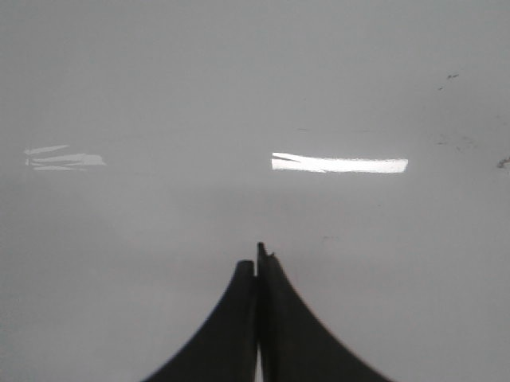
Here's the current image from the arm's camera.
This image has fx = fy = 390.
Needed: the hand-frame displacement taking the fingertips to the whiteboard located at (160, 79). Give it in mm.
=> 92 mm left / 30 mm up / 285 mm forward
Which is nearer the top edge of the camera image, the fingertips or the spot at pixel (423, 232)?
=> the spot at pixel (423, 232)
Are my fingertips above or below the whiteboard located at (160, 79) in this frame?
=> below
